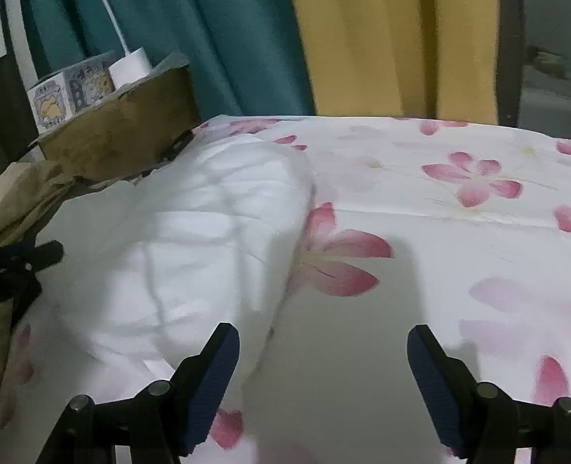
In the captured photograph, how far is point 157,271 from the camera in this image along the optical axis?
16.3 centimetres

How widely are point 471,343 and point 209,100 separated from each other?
521mm

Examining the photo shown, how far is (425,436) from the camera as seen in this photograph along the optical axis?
9.9 cm

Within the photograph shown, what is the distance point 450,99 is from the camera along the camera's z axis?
31.8cm

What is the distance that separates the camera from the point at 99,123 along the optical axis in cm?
37.0

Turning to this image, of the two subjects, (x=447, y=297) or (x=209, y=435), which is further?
(x=447, y=297)

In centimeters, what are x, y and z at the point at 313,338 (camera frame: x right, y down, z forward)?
(1.5, 6.0, 15.9)

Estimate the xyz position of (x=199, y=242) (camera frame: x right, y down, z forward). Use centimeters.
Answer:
(-5.0, 0.5, 16.9)

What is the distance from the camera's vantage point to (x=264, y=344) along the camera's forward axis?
163 millimetres

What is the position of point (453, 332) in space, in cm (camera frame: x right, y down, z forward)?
(9.0, 5.4, 13.6)

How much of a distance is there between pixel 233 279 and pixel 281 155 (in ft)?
0.349

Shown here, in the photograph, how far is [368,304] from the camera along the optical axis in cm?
16.7

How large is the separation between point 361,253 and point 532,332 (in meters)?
0.125

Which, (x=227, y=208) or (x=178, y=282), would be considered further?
(x=227, y=208)

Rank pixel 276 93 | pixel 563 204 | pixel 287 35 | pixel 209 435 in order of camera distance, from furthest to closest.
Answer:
pixel 276 93
pixel 287 35
pixel 563 204
pixel 209 435

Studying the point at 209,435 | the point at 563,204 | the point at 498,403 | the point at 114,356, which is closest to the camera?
the point at 498,403

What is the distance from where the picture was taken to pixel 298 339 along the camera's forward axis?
16.1 centimetres

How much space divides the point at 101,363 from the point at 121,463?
3.15 inches

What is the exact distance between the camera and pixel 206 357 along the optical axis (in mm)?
89

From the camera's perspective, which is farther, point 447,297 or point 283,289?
point 283,289

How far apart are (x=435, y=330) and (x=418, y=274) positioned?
42 millimetres

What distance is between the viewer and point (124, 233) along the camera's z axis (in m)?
0.216

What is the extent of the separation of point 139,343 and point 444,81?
0.407m
